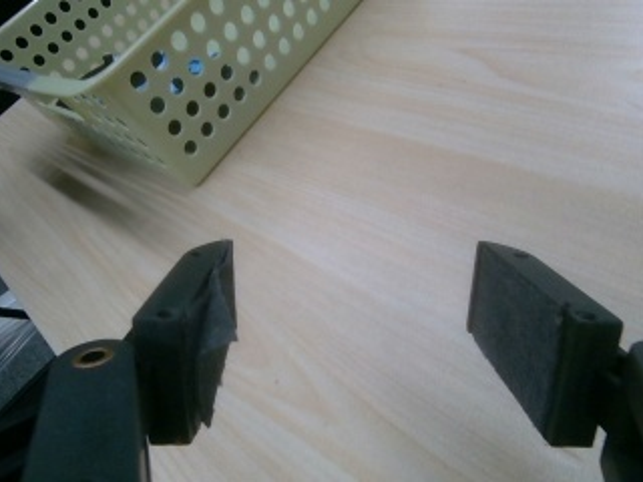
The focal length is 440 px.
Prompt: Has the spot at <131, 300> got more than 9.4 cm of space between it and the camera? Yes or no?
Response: yes

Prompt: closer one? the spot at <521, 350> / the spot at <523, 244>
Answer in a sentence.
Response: Looking at the spot at <521, 350> and the spot at <523, 244>, what sits nearer the lens is the spot at <521, 350>.

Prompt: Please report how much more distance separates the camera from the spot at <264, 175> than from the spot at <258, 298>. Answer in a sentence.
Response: Taking the spot at <258, 298> as the reference, the spot at <264, 175> is farther away by 4.5 cm.

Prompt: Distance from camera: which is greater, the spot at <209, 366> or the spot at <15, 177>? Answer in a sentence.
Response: Of the spot at <209, 366> and the spot at <15, 177>, the camera is farther from the spot at <15, 177>.

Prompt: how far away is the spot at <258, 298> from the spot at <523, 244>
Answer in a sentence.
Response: A straight line from the spot at <523, 244> to the spot at <258, 298> would be 11.2 cm long.

